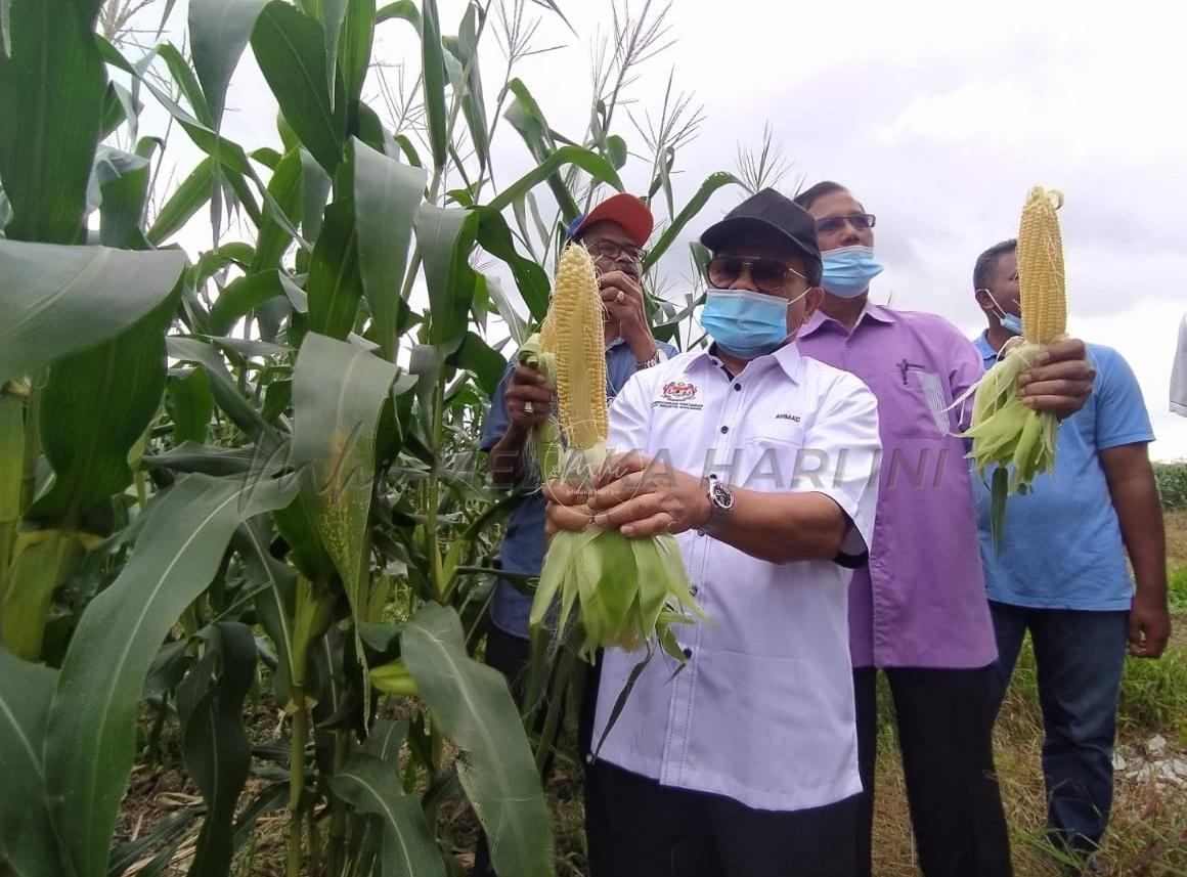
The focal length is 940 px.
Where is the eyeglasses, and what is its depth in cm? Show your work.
Position in the image: (757, 269)
Opposite edges: (705, 270), (806, 277)
Span in pixels = sqrt((806 - 705)^2 + (277 - 270)^2) = 101 px
Actual span: about 17.0 cm
Depth = focal length * actual span / span in pixels = 940 * 17.0 / 101 = 158.2 cm
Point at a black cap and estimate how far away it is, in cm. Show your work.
Position in the image: (771, 221)
Opposite edges: (710, 225), (816, 237)
Span in pixels = sqrt((816 - 710)^2 + (237 - 225)^2) = 107 px
Actual span: about 17.8 cm
Depth = focal length * actual span / span in pixels = 940 * 17.8 / 107 = 156.4 cm
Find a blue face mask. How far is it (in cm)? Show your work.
Position in the image: (746, 320)
Opposite edges: (700, 317), (786, 324)
Span in pixels = sqrt((786 - 700)^2 + (324 - 317)^2) = 86 px
Actual span: about 14.4 cm
Depth = focal length * actual span / span in pixels = 940 * 14.4 / 86 = 157.4 cm
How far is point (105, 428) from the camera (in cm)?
117.9
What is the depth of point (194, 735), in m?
1.32
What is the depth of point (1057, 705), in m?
2.17
